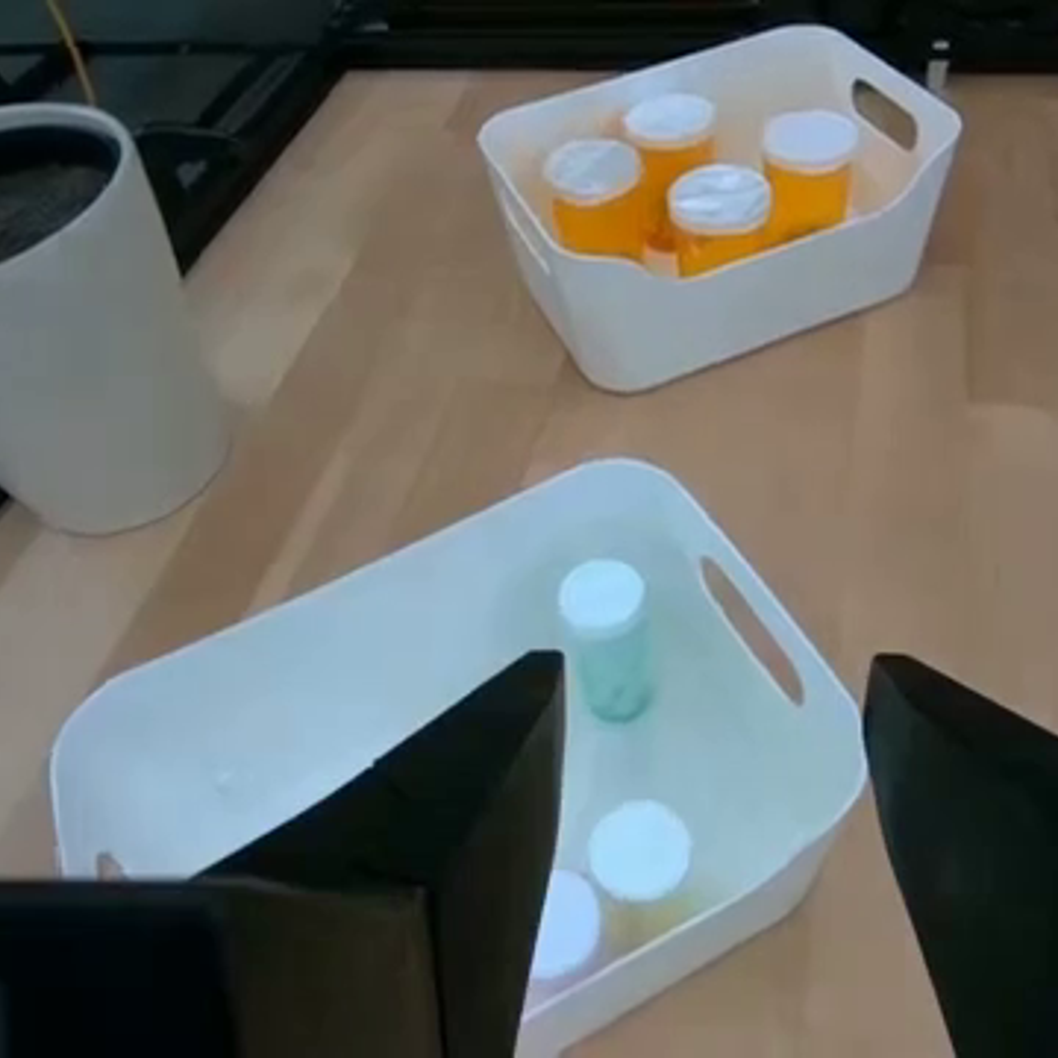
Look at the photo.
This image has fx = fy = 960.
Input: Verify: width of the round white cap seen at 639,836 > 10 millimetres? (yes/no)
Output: Yes
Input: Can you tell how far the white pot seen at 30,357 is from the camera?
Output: About 34 centimetres from the camera.
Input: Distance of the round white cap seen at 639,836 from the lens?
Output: Close to 25 centimetres.
